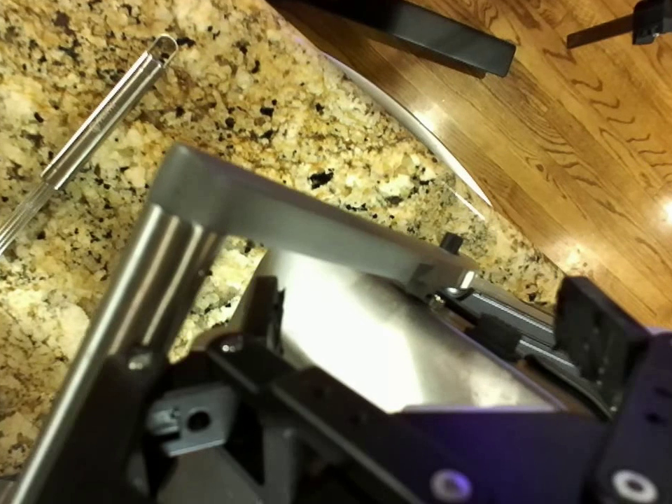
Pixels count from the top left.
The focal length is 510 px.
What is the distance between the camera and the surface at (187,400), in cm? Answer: Roughly 11.0 centimeters
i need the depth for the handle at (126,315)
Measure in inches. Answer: Roughly 4.4 inches
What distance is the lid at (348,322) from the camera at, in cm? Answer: Roughly 21.5 centimeters
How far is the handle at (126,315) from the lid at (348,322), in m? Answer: Roughly 0.116 meters
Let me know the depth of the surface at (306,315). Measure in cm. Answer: Roughly 21.7 centimeters
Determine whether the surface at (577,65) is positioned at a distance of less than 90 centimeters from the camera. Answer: No
